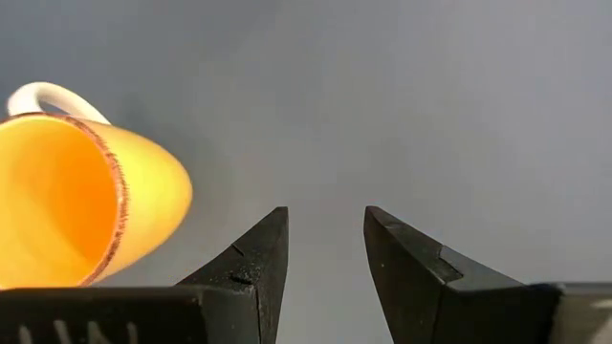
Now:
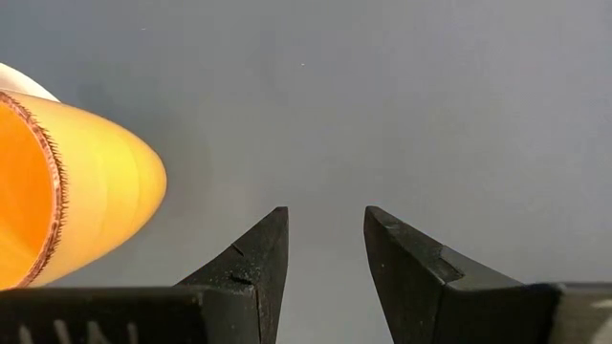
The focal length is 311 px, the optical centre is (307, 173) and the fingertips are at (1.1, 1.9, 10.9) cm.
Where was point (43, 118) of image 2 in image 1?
[111, 144]
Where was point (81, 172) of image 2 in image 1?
[138, 189]
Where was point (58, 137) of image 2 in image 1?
[122, 160]
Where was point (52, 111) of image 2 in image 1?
[114, 136]
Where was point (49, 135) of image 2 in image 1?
[117, 159]
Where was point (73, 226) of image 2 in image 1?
[129, 234]
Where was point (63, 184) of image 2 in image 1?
[126, 200]
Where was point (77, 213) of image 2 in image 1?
[134, 223]
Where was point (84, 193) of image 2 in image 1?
[139, 207]
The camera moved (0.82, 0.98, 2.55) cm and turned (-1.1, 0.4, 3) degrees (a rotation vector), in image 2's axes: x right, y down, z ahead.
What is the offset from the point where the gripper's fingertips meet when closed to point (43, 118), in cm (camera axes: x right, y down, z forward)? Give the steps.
Match in image 1: (111, 144)
Lens distortion: small
Without the rotation = (111, 144) rotated by (1.1, -0.4, -3) degrees = (106, 148)
Parallax in x = 106 − 43 = 63 px
Pixels from centre = 106 − 307 = -201 px
Depth = (focal length × move right − pixels from centre × move ahead) ÷ parallax = (311 × 0.82 − (-201) × 2.55) ÷ 63 = (255.02 − (-512.55)) ÷ 63 = 767.57 ÷ 63 = 12.2 cm
Right of the camera = (x − centre x) × depth ÷ focal length = (43 − 307) × 12.2 ÷ 311 = -10.4 cm
Down from the camera = (y − centre y) × depth ÷ focal length = (118 − 173) × 12.2 ÷ 311 = -2.2 cm
From the fingertips = (right, down, depth) − fingertips = (-10.4, -2.2, 12.2) − (1.1, 1.9, 10.9) = (-11.5, -4.1, 1.3) cm
Would closing now pinch that exact spot? no
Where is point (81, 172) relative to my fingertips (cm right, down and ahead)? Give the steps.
Match in image 1: (138, 189)
Lens distortion: small
Without the rotation = (138, 189) rotated by (1.1, -0.4, -3) degrees = (136, 192)
Parallax in x = 136 − 81 = 55 px
Pixels from centre = 136 − 307 = -171 px
Depth = (focal length × move right − pixels from centre × move ahead) ÷ parallax = (311 × 0.82 − (-171) × 2.55) ÷ 55 = (255.02 − (-436.05)) ÷ 55 = 691.07 ÷ 55 = 12.6 cm
Right of the camera = (x − centre x) × depth ÷ focal length = (81 − 307) × 12.6 ÷ 311 = -9.2 cm
Down from the camera = (y − centre y) × depth ÷ focal length = (172 − 173) × 12.6 ÷ 311 = 0.0 cm
From the fingertips = (right, down, depth) − fingertips = (-9.2, 0.0, 12.6) − (1.1, 1.9, 10.9) = (-10.3, -1.9, 1.7) cm
Would closing now pinch that exact spot? no
